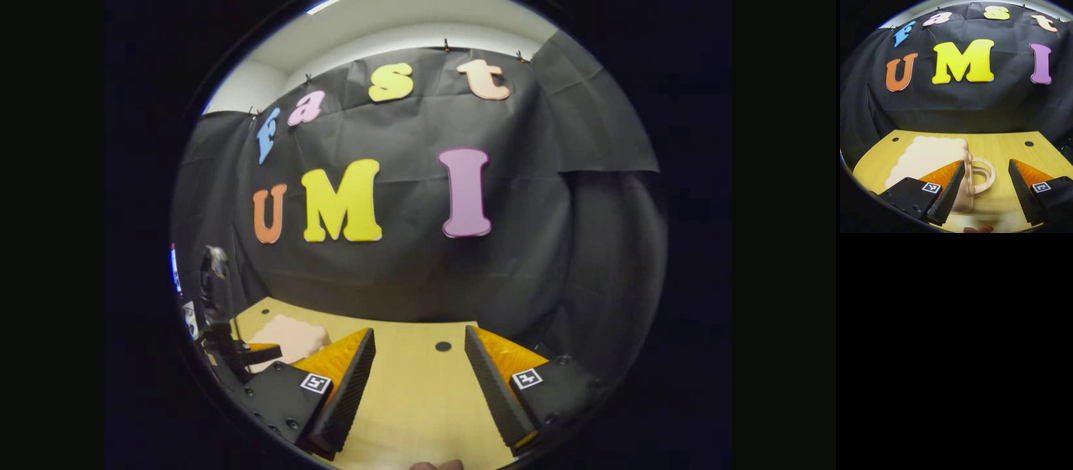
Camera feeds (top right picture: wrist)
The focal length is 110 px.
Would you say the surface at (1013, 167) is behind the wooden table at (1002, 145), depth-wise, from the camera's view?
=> no
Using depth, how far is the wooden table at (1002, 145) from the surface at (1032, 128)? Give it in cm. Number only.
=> 26.3
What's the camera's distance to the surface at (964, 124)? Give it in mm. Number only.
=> 592
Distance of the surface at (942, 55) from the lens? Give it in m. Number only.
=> 0.486
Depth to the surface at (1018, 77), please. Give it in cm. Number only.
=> 43.2
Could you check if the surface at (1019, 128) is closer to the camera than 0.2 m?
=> no
